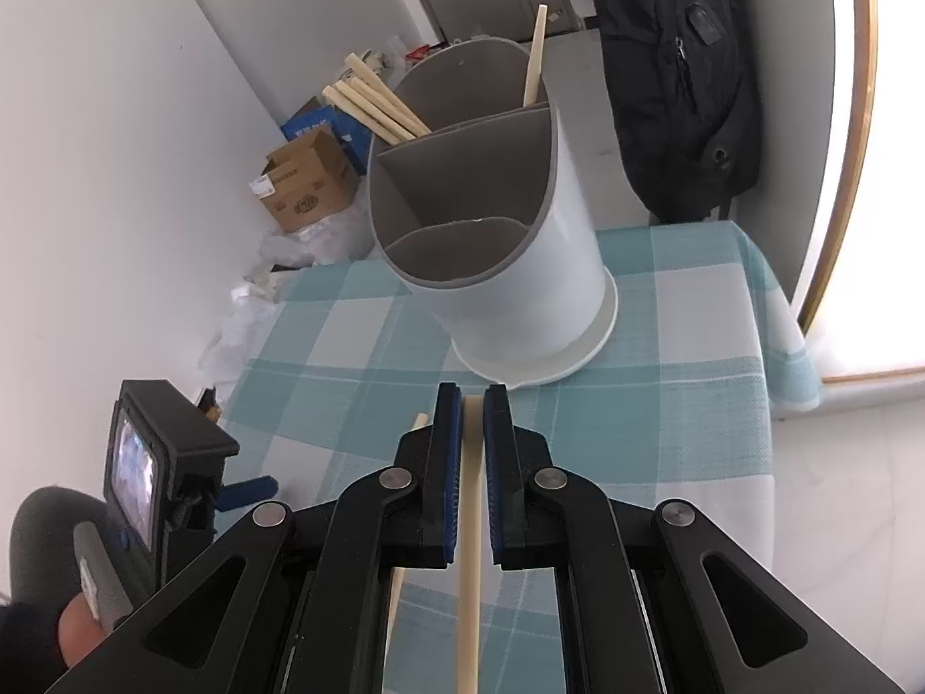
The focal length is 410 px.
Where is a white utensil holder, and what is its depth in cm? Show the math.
Position in the image: (516, 287)
Opposite edges: (382, 251), (580, 187)
Size in pixels = √((580 - 382)² + (251 - 187)²) = 208 px
Physical size ≈ 10.3 cm
Distance = focal length × physical size / size in pixels = 410 × 10.3 / 208 = 20.3 cm
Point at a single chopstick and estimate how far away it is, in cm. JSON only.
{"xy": [469, 594], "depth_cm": 10.2}
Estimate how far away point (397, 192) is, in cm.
23.6
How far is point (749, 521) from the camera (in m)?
0.144
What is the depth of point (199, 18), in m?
0.880
